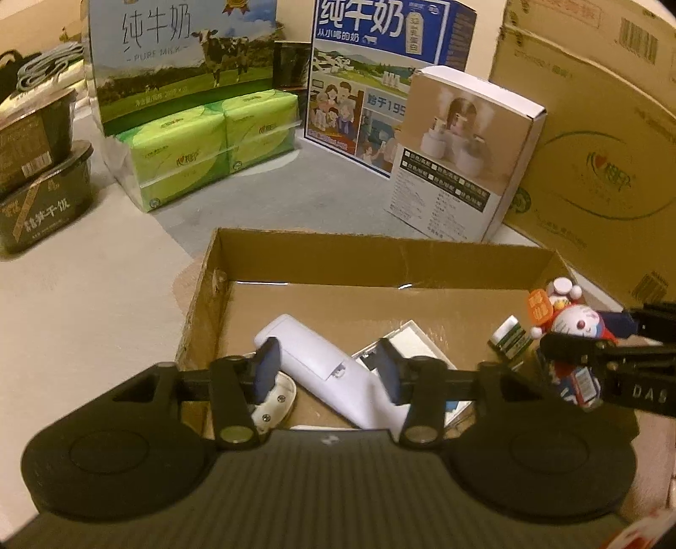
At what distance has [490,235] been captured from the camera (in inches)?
13.49

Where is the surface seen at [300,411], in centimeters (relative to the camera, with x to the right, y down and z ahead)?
(-2.1, 10.3, 20.7)

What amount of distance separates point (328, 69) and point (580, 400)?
0.522m

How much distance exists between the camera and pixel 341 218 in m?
0.371

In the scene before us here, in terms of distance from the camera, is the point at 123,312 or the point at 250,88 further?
the point at 250,88

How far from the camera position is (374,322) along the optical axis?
26.8 cm

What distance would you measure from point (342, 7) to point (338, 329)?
1.413ft

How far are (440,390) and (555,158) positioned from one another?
1.277ft

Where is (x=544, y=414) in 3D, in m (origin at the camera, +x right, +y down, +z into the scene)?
(0.052, 0.036, 0.057)

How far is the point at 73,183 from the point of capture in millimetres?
298

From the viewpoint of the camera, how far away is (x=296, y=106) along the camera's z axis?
43.4 centimetres

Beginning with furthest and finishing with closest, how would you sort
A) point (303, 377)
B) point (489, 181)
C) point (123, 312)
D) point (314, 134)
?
1. point (314, 134)
2. point (489, 181)
3. point (123, 312)
4. point (303, 377)

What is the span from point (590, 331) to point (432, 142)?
9.37 inches

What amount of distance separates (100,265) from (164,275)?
0.088 metres

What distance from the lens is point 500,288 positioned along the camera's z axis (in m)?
0.308

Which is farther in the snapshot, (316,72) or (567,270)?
(316,72)

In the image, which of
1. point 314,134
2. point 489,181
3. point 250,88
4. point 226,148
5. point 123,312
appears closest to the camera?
point 123,312

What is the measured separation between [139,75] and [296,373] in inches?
14.90

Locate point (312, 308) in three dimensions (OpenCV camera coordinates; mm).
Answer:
(-15, 35, 271)

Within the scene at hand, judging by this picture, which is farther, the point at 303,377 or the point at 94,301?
the point at 94,301

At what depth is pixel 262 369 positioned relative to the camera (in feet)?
0.333

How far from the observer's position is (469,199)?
11.88 inches

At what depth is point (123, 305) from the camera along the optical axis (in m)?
0.249
